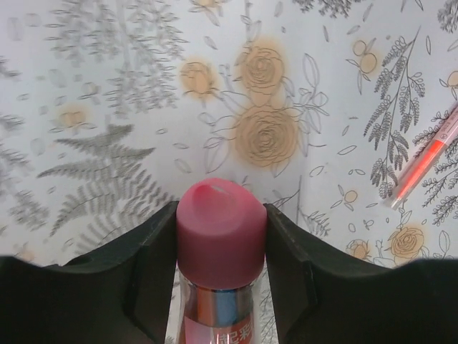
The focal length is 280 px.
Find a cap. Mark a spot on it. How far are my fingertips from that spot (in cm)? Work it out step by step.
Where the fingertips would meet: pixel (220, 208), depth ≈ 14.9 cm
Cap: pixel (222, 220), depth ≈ 11.5 cm
Forward = object depth - fingertip depth = 11.5 - 14.9 = -3.4 cm
Right of the fingertips ≈ 0.1 cm
Down from the fingertips ≈ 0.1 cm
Straight-line distance = √(forward² + right² + down²) = √((-3.4)² + 0.1² + 0.1²) = 3.4 cm
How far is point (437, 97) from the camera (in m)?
0.183
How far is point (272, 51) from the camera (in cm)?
16.8
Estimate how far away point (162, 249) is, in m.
0.105
